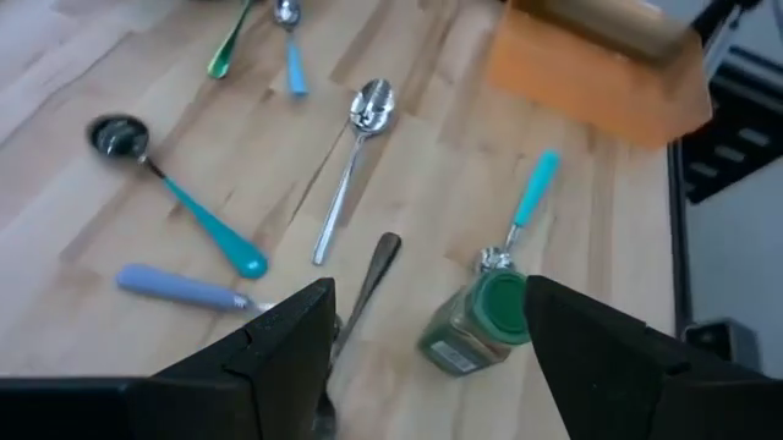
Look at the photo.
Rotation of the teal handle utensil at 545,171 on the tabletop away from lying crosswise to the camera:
60°
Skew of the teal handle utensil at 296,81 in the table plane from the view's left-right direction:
79°
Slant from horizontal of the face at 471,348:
87°
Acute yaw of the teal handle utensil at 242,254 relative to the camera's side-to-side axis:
41°
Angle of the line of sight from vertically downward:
31°
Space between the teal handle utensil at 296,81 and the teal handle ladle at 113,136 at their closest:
12 centimeters
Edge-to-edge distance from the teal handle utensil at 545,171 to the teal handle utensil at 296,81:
23 centimeters
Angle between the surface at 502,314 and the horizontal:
4°
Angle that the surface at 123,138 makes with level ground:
9°
